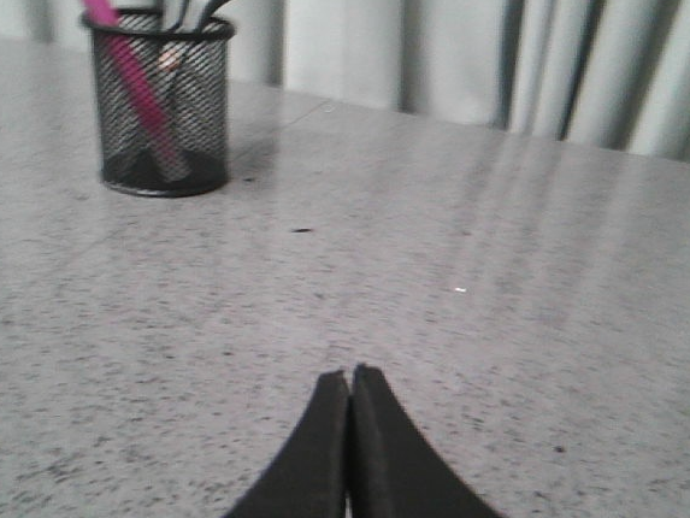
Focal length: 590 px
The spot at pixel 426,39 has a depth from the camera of 24.1 in.
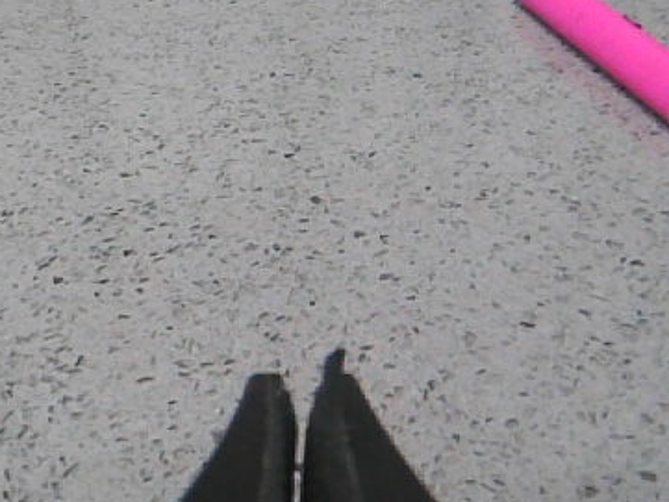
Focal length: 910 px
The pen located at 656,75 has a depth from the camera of 10.2 in.
